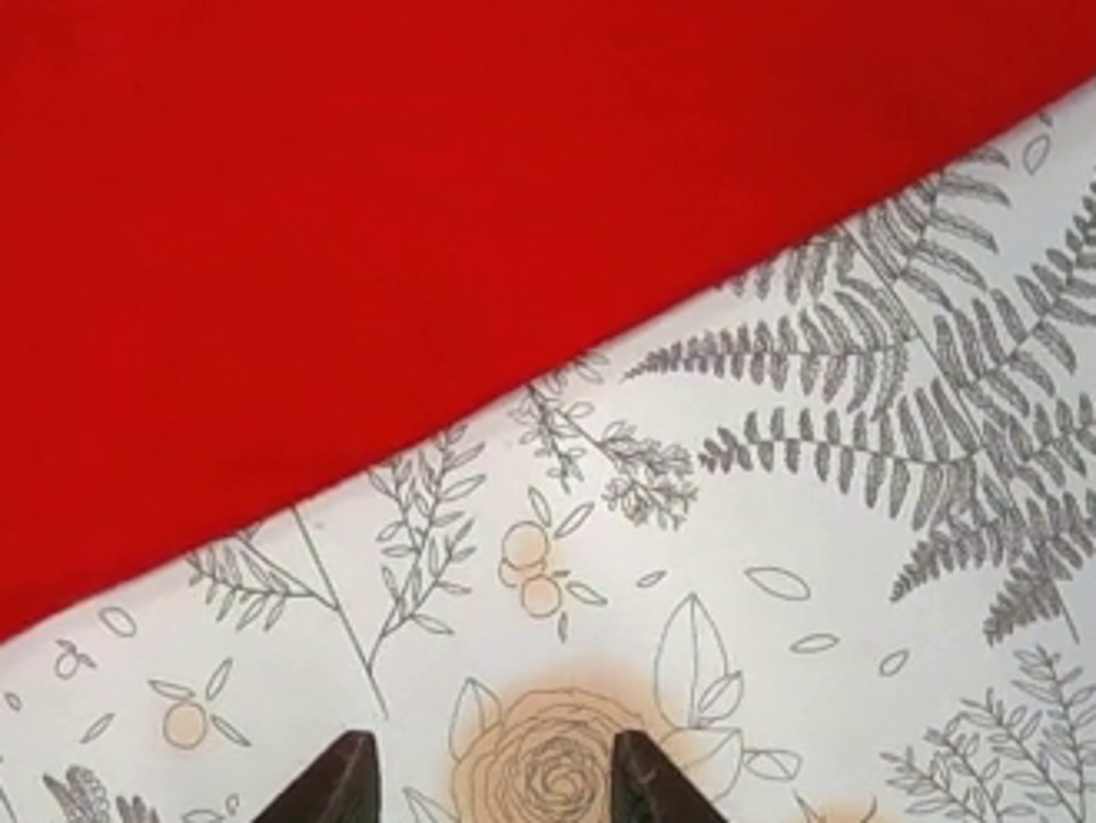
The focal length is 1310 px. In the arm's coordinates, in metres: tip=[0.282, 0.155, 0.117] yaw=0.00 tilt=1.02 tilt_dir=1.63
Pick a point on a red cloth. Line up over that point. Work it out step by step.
Red cloth: pixel (151, 180)
Going straight down, the gripper lands at: (550, 772)
Offset right in the image ≈ -0.081 m
Offset up in the image ≈ 0.121 m
Image right, in the arm's axes = (cos(yaw), sin(yaw)) = (cos(0.00), sin(0.00)) = (1.000, 0.000)
Image up, in the arm's axes = (-sin(yaw), cos(yaw)) = (0.000, 1.000)
Move = offset right * image right + offset up * image up = -0.081 * (1.000, 0.000) + 0.121 * (0.000, 1.000) = (-0.081, 0.121) m
Goal = tip + move = (0.282, 0.155) + (-0.081, 0.121) = (0.201, 0.276) m
Distance to move = sqrt((-0.081)^2 + 0.121^2) = 0.146 m
Already lined up (within 0.02 m)? 0.146 >= 0.02, so no
